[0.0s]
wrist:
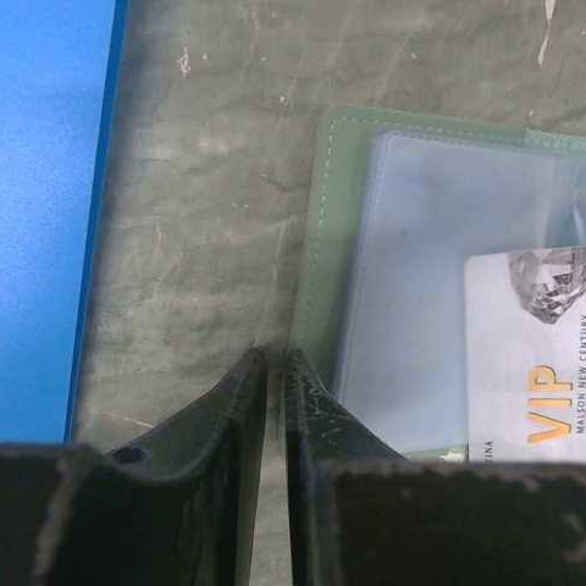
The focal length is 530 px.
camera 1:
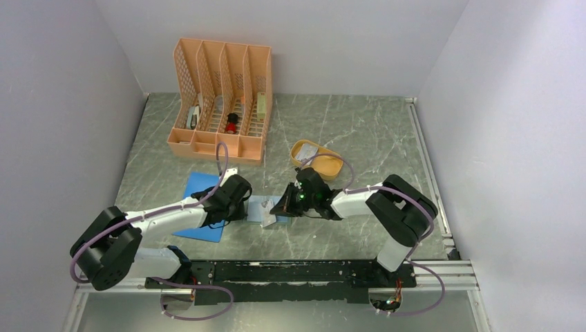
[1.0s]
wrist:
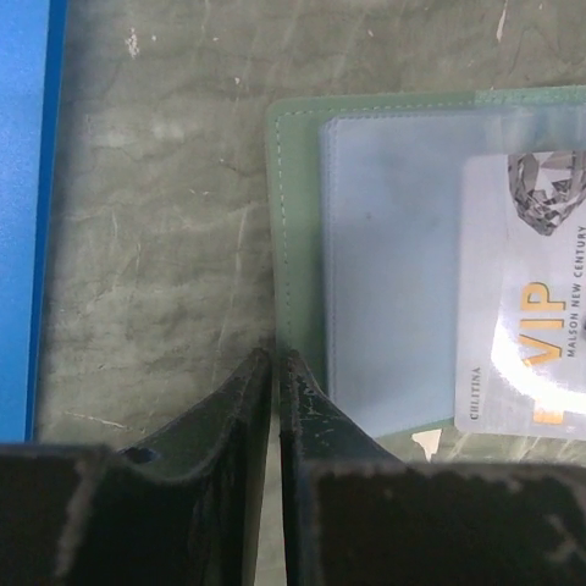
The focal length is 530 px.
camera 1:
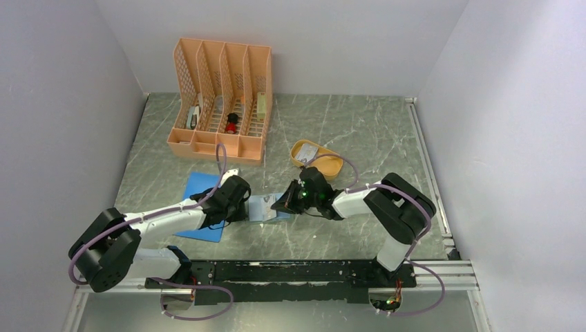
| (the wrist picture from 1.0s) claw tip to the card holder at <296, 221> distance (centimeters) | 3.9 |
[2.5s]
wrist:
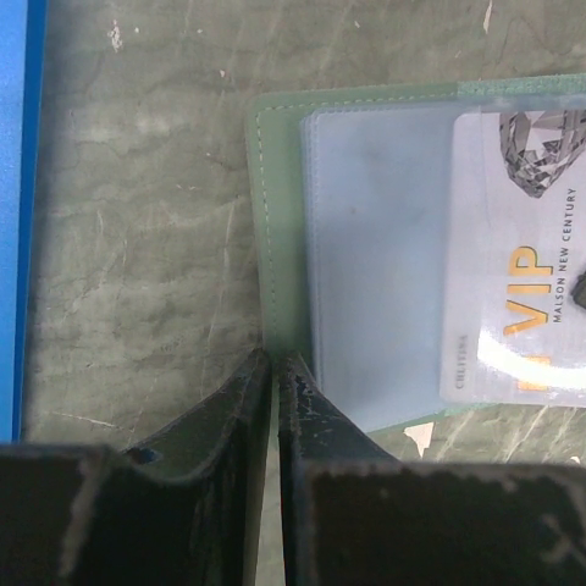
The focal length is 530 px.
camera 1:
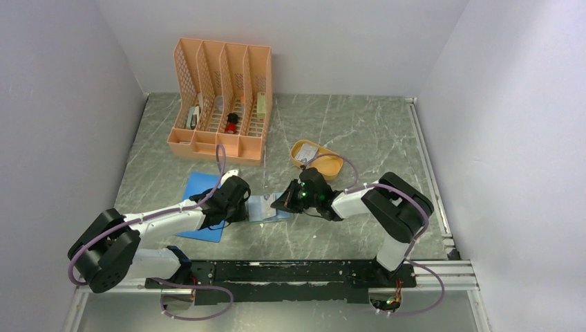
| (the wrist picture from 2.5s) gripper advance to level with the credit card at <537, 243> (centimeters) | 2.3 |
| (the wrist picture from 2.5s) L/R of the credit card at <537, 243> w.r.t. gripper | right |
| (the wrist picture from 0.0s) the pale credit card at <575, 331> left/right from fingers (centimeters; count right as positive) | 8.6 |
